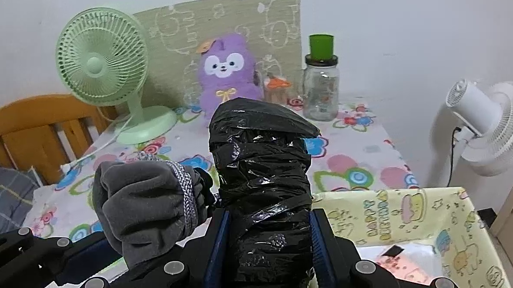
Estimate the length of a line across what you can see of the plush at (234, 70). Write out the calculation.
True size: about 13.6 cm
Endpoints: (200, 84), (255, 62)
Size in the image = sqrt((255 - 200)^2 + (84 - 62)^2) = 59 px
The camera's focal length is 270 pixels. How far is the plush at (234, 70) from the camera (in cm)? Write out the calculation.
Depth = focal length * true size / size in the image = 270 * 13.6 / 59 = 62.2 cm
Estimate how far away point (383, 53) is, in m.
0.65
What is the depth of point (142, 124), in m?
0.61
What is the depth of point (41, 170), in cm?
80.6
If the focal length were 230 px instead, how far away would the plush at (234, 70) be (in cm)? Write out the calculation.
Depth = focal length * true size / size in the image = 230 * 13.6 / 59 = 53.0 cm
